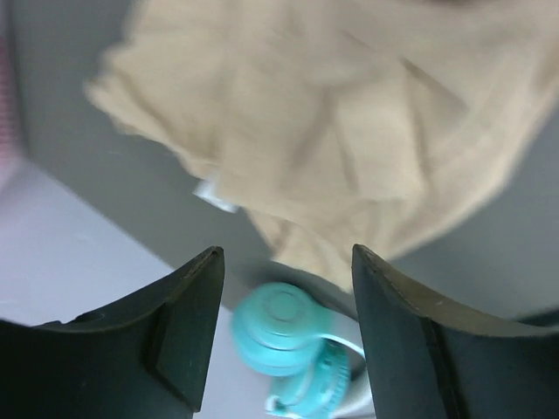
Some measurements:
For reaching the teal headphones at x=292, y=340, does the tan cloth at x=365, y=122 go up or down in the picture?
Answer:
down
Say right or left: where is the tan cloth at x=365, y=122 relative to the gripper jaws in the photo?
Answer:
right
